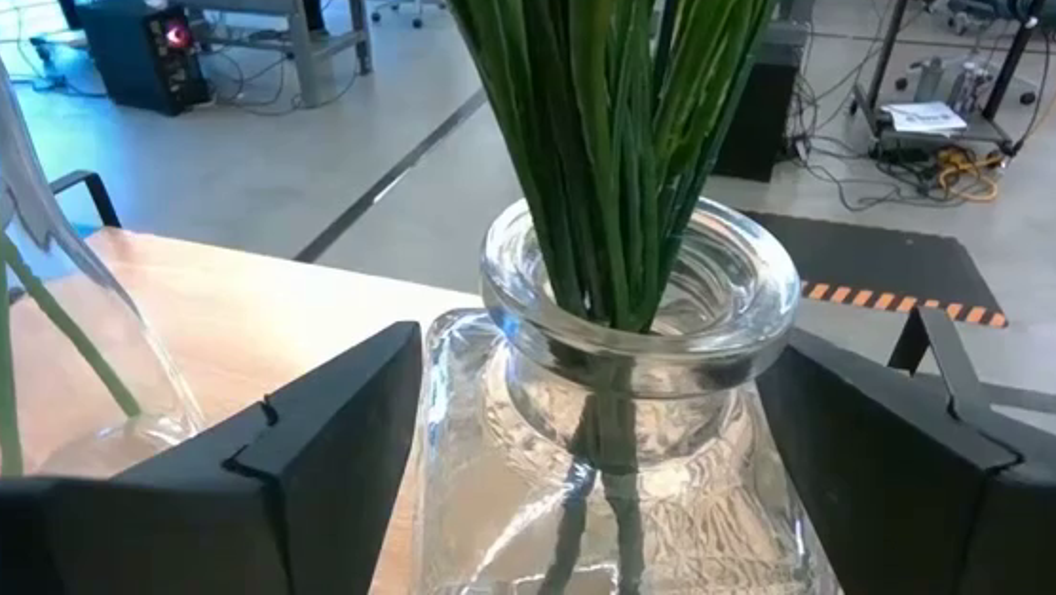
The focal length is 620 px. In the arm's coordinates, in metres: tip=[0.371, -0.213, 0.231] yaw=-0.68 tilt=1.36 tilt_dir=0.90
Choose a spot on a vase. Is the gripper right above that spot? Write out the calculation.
Vase: at (65, 394)
Going straight down, the gripper lands at: (605, 353)
Gap right in the image: about -0.147 m
Gap up in the image: about 0.040 m (as if seen from straight overhead; perspective puts the point's pixel below the landing spot)
Image right, in the arm's axes = (cos(yaw), sin(yaw)) = (cos(-0.68), sin(-0.68)) = (0.778, -0.629)
Image up, in the arm's axes = (-sin(yaw), cos(yaw)) = (0.629, 0.778)
Move = gap right * image right + gap up * image up = -0.147 * (0.778, -0.629) + 0.040 * (0.629, 0.778) = (-0.089, 0.124) m
Goal = tip + move = (0.371, -0.213) + (-0.089, 0.124) = (0.282, -0.089) m
Distance to move = sqrt((-0.089)^2 + 0.124^2) = 0.153 m
Lined up (within 0.02 m)? 0.153 >= 0.02, so no
